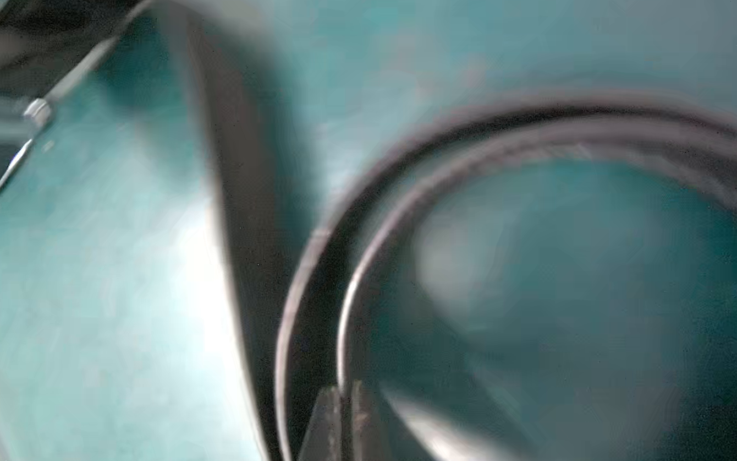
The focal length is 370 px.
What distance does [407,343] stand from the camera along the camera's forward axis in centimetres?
12.4

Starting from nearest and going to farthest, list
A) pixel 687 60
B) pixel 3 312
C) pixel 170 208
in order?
pixel 687 60, pixel 170 208, pixel 3 312

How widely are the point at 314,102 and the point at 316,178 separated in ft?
0.084

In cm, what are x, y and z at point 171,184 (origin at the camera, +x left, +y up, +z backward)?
(8.2, 1.8, -14.4)

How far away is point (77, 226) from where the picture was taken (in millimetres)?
157

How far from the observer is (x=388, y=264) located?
0.124 meters

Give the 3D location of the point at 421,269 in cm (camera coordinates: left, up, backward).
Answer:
(-1.6, -1.1, -12.3)

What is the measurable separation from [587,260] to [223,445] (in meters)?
0.140

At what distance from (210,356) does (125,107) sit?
10.6 cm

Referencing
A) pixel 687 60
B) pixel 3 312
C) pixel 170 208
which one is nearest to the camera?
pixel 687 60

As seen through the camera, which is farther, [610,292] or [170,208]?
[170,208]

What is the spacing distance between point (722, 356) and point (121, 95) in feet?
0.725

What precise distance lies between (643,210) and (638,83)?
0.107 feet

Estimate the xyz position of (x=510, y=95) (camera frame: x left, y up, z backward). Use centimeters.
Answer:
(-4.3, 3.9, -11.6)

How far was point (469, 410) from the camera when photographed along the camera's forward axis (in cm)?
12.1

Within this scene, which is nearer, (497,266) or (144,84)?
(497,266)

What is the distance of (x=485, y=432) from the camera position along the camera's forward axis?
0.397ft

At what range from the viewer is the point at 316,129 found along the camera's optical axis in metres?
0.130

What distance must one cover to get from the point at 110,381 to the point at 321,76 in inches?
5.94

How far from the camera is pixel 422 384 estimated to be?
0.124 metres

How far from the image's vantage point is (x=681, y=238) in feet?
0.356

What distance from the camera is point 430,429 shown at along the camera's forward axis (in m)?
0.124

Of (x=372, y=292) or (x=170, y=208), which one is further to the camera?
(x=170, y=208)
